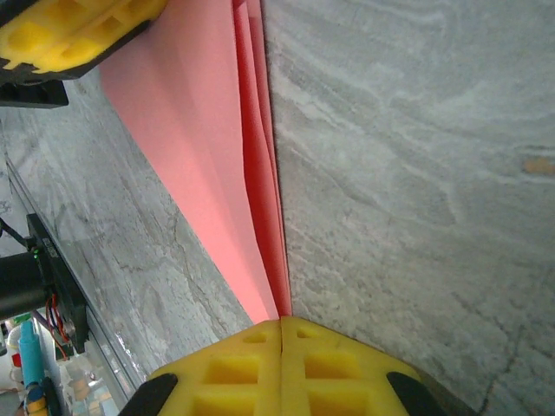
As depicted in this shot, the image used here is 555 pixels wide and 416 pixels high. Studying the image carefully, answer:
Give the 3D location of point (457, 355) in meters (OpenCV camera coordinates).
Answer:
(0.033, 0.027, 0.062)

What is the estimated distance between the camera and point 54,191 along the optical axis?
1.015 feet

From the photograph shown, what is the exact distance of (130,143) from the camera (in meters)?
0.156

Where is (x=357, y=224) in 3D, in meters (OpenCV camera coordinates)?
(0.017, 0.003, 0.072)

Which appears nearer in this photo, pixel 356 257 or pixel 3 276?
pixel 356 257

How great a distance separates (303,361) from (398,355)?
20 mm

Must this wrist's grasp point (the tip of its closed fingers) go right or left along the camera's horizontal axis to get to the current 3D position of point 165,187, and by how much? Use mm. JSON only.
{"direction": "left", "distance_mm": 47}

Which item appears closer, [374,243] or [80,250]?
[374,243]

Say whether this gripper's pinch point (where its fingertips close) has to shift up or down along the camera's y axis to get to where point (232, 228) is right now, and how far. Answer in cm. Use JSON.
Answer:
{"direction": "up", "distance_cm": 2.9}

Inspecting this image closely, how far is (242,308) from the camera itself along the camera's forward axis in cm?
11.2

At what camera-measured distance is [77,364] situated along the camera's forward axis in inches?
13.72

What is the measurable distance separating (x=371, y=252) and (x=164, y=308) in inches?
4.89

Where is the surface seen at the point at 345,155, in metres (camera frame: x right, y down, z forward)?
(0.014, -0.011, 0.071)

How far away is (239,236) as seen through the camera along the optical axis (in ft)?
0.339

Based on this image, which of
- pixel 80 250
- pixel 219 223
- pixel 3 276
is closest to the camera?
pixel 219 223

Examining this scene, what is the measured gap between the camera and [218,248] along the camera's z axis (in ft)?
0.377

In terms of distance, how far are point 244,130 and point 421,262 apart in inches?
2.17

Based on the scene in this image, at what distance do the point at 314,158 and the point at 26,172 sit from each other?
46.6 centimetres

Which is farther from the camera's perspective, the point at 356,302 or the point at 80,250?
the point at 80,250

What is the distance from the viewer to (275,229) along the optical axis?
0.296ft

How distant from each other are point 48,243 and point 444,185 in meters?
0.425

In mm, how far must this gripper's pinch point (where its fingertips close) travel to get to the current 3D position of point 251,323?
19

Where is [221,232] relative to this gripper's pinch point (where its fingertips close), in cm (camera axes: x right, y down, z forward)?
(-2.0, -2.7, 1.8)

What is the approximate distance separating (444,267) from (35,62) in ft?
0.380

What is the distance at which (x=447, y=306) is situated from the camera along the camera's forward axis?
0.201 ft

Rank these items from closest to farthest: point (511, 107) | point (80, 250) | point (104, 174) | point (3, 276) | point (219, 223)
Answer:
point (511, 107), point (219, 223), point (104, 174), point (80, 250), point (3, 276)

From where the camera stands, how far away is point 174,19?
0.104m
